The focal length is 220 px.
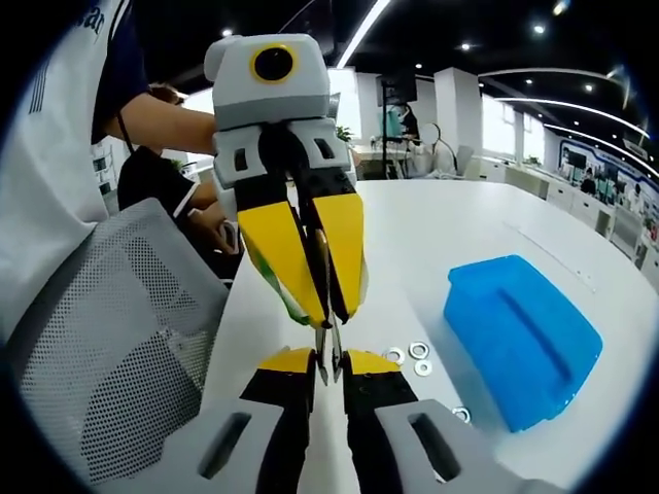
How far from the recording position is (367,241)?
1.171 feet

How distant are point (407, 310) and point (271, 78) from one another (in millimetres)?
236

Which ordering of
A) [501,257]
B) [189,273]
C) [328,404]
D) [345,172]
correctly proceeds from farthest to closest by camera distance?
[189,273] > [501,257] > [328,404] > [345,172]

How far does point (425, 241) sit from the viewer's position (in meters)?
0.34

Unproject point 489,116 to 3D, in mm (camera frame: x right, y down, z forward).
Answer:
(3473, -2959, 3122)

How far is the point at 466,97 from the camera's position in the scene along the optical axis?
2.69 m

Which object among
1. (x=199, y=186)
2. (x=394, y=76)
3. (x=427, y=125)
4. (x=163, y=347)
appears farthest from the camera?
(x=427, y=125)

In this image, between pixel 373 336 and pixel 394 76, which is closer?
pixel 373 336

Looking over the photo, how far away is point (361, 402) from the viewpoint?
0.202 ft

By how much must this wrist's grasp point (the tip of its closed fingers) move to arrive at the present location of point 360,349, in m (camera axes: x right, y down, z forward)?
(0.022, 0.025, 0.054)

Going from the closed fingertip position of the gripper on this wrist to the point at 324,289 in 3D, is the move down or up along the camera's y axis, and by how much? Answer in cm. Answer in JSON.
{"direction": "up", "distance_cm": 4.8}

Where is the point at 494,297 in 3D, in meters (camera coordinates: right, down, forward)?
(0.199, 0.056, 0.206)

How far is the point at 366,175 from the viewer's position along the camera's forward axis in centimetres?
233.3

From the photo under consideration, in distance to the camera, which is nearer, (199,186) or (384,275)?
(384,275)

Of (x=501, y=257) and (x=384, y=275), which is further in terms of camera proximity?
(x=384, y=275)

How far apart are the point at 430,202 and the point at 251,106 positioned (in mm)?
524

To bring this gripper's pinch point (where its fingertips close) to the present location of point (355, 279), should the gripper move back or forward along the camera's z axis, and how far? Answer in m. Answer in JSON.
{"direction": "back", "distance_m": 0.051}

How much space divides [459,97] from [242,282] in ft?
14.72

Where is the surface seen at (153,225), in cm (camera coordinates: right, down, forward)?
(-20.3, -3.0, 18.8)

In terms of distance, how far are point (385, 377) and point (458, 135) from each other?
436.5cm

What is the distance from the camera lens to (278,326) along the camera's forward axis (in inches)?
8.19

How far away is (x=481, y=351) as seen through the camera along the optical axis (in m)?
0.14

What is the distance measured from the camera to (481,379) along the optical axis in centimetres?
12.9

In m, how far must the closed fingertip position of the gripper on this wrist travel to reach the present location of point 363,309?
0.10

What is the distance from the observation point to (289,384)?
0.07 meters

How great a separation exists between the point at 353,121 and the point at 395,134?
94.24 inches

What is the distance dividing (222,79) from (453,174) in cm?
245.5
